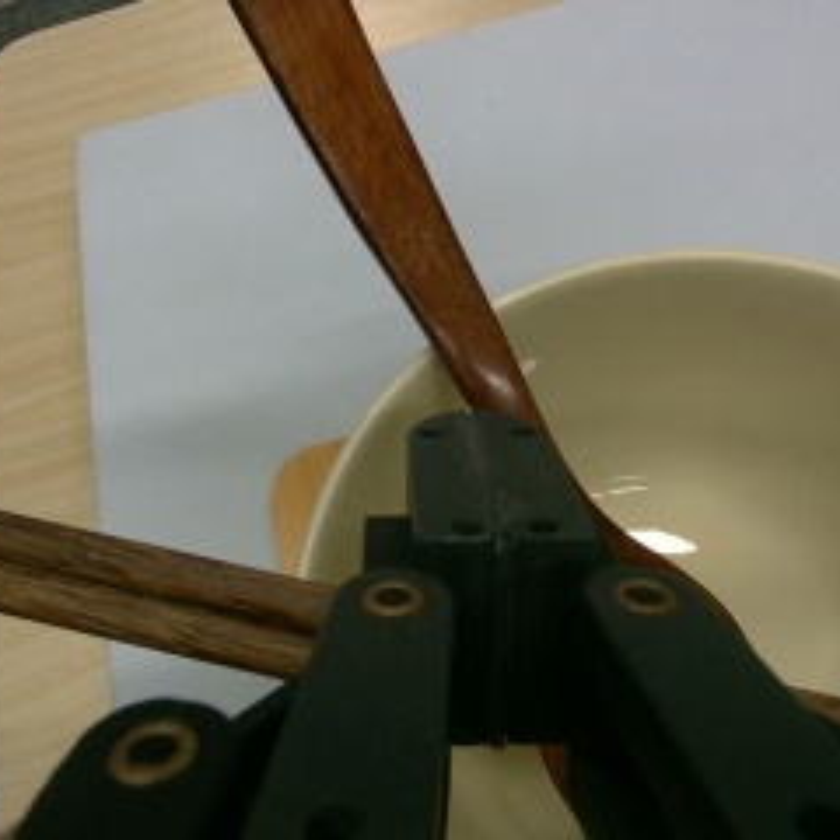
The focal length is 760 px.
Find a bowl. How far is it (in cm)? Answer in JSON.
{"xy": [810, 432], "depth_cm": 13.9}
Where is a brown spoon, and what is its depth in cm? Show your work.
Position in the image: (309, 40)
Edges: (357, 230), (435, 191)
Apparent span = √((435 − 357)² + (230 − 191)²) = 87 px
True span ≈ 1.3 cm
Depth = focal length × true span / apparent span = 760 × 1.3 / 87 = 11.4 cm
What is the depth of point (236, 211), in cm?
22.7
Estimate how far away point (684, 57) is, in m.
0.23
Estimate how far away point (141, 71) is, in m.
0.29
